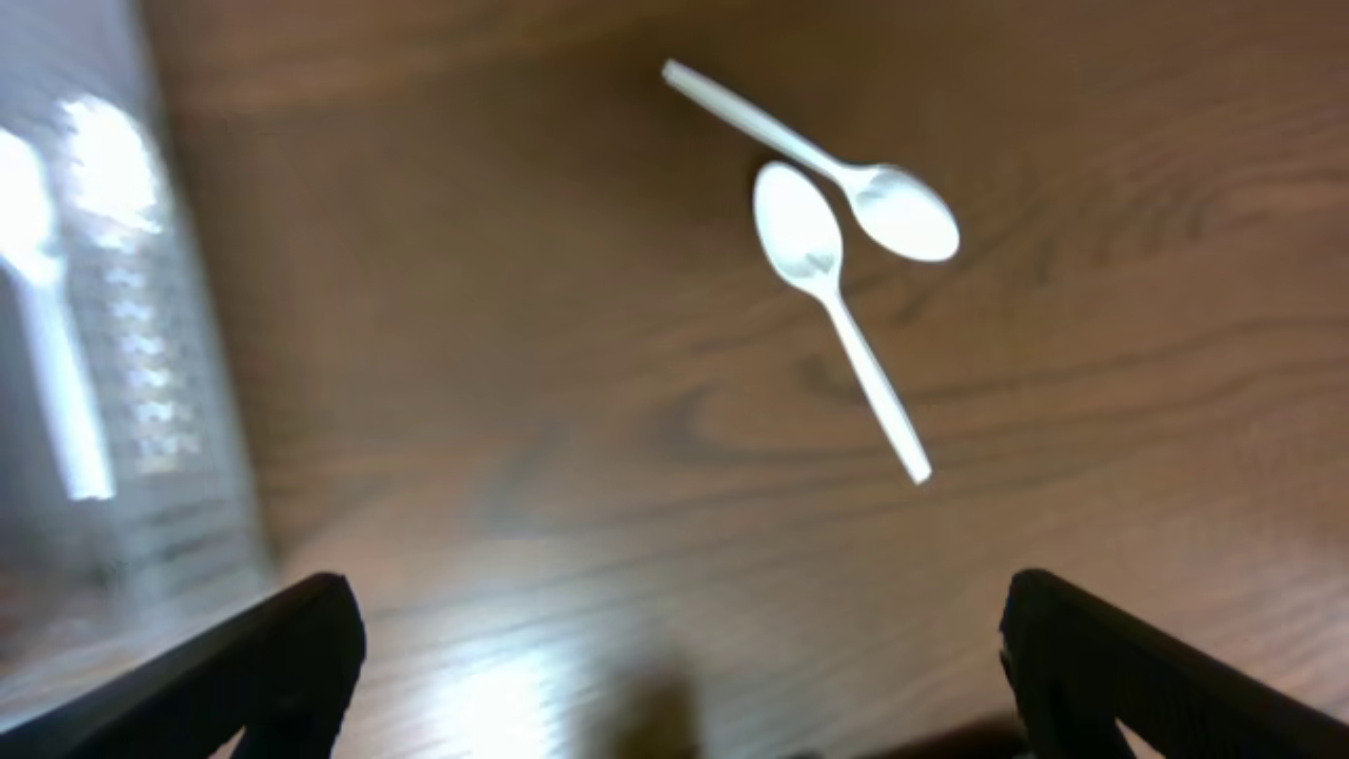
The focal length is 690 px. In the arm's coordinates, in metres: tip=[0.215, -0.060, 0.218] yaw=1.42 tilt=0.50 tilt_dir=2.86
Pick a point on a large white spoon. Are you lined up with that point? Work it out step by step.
Large white spoon: pixel (34, 266)
Where the gripper would land: (634, 480)
Gap right in the image ≈ -0.272 m
Gap up in the image ≈ 0.094 m
Image right, in the arm's axes = (cos(yaw), sin(yaw)) = (cos(1.42), sin(1.42)) = (0.150, 0.989)
Image up, in the arm's axes = (-sin(yaw), cos(yaw)) = (-0.989, 0.150)
Move = gap right × image right + gap up × image up = -0.272 × (0.150, 0.989) + 0.094 × (-0.989, 0.150) = (-0.134, -0.255) m
Target = tip + move = (0.215, -0.060) + (-0.134, -0.255) = (0.081, -0.315) m
Length of the move = √((-0.134)² + (-0.255)²) = 0.288 m
Lined up (within 0.02 m)? 0.288 ≥ 0.02, so no
